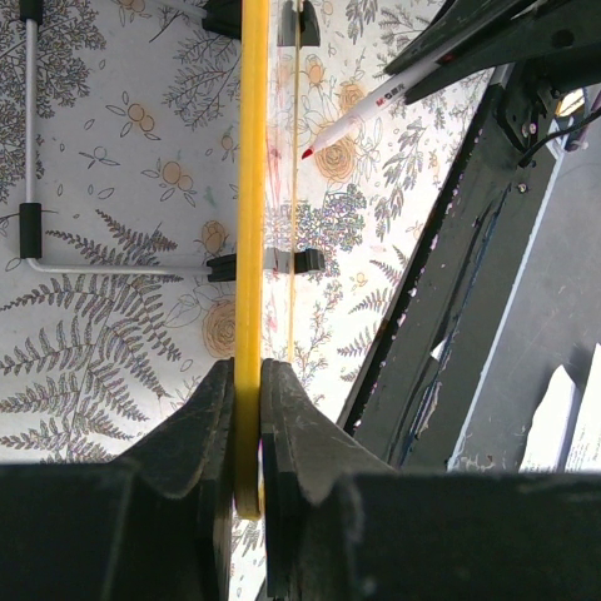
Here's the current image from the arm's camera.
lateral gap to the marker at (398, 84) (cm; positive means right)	6.6
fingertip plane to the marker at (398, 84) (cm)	16.2
